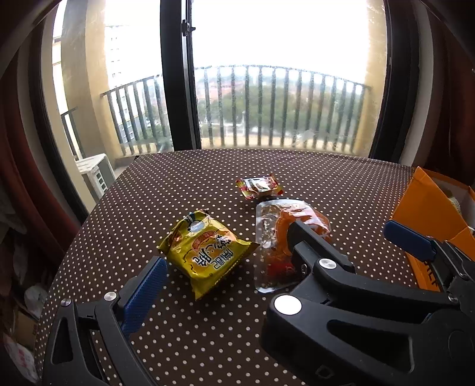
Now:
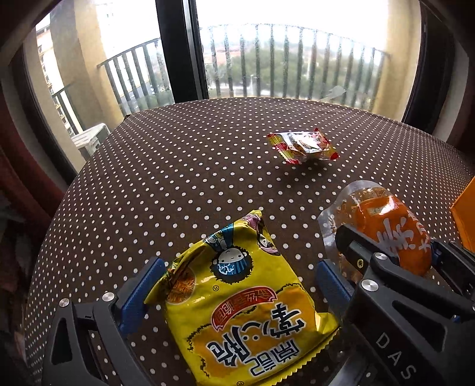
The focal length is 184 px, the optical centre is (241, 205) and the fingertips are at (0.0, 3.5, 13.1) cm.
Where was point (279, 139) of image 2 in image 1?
[243, 183]
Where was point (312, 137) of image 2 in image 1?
[265, 181]
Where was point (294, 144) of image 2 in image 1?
[252, 187]
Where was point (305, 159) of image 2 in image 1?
[258, 196]
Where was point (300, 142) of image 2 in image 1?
[257, 184]
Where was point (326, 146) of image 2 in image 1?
[274, 186]
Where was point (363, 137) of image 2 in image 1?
[312, 176]
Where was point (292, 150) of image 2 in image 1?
[250, 190]
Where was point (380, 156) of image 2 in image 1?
[323, 188]
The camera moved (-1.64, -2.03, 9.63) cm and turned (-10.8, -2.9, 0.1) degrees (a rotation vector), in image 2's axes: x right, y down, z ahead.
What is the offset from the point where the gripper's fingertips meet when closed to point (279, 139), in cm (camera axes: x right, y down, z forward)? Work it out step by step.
Match in image 1: (243, 183)
Lens distortion: too large to triangulate
Estimated depth ≈ 14.5 cm
Right of the camera ≈ 3.2 cm
Down from the camera ≈ -5.6 cm
From the fingertips = (right, down, depth) - fingertips = (3.2, -5.6, 14.5) - (0.0, 3.5, 13.1) = (3.2, -9.1, 1.4) cm
Would closing now pinch that exact spot? no
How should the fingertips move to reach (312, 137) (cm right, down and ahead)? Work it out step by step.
Match in image 1: (265, 181)
Lens distortion: too large to triangulate
Estimated depth ≈ 14.5 cm
Right of the camera ≈ 6.3 cm
Down from the camera ≈ -5.9 cm
From the fingertips = (right, down, depth) - fingertips = (6.3, -5.9, 14.5) - (0.0, 3.5, 13.1) = (6.3, -9.4, 1.4) cm
Would closing now pinch that exact spot? no
